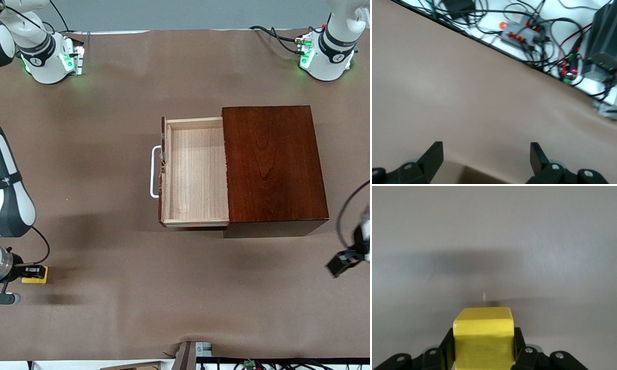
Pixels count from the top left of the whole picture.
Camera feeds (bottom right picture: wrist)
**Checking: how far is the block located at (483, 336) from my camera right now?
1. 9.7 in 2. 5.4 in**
2. 5.4 in

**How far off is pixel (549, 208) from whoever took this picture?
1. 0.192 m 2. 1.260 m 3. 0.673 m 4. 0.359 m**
1. 0.192 m

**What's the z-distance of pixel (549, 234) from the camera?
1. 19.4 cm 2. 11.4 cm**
1. 19.4 cm

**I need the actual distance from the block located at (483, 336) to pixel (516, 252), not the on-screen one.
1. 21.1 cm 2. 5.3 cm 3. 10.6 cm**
3. 10.6 cm

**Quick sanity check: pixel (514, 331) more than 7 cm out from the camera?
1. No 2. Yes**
2. Yes

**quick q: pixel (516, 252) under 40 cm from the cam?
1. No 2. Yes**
2. Yes

